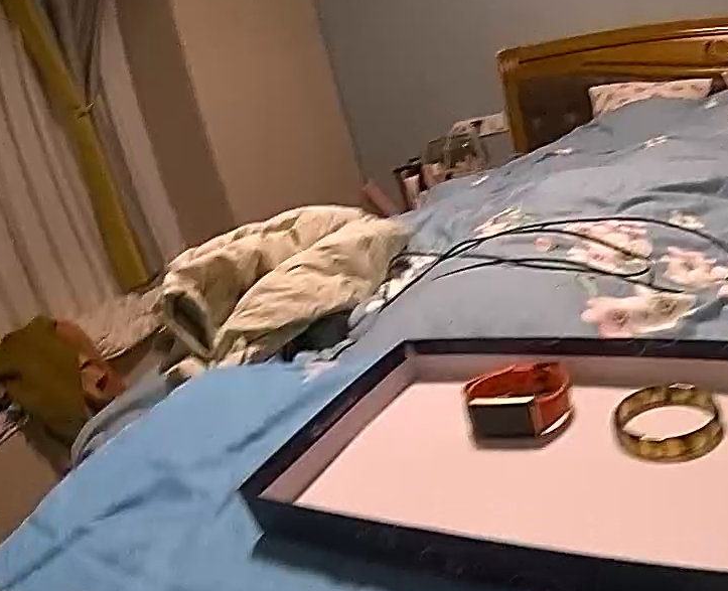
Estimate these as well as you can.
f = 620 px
Ranking the surface at column 401, row 398 and the surface at column 605, row 218 by depth, the farther comes out as the surface at column 605, row 218.
Ranking the surface at column 187, row 178 and the surface at column 42, row 515 by depth, the farther comes out as the surface at column 187, row 178.
Ranking the surface at column 643, row 515 and the surface at column 441, row 177 by depth, the farther comes out as the surface at column 441, row 177.
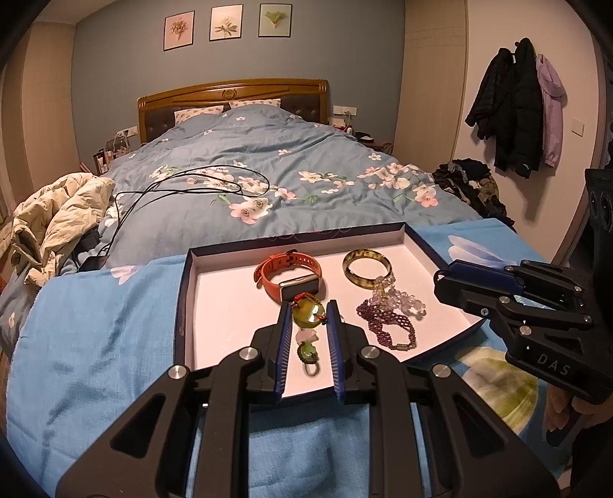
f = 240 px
Ranking the surface at column 468, row 85 and the surface at column 297, row 427 by depth, the farther comes out as the surface at column 468, row 85.
Ranking the surface at column 381, row 130 and the surface at column 394, row 375 by depth, the farther comes out as the surface at column 381, row 130.
Ranking the surface at column 173, row 316 and the surface at column 249, row 198 by depth, the farther comes out as the surface at column 249, row 198.
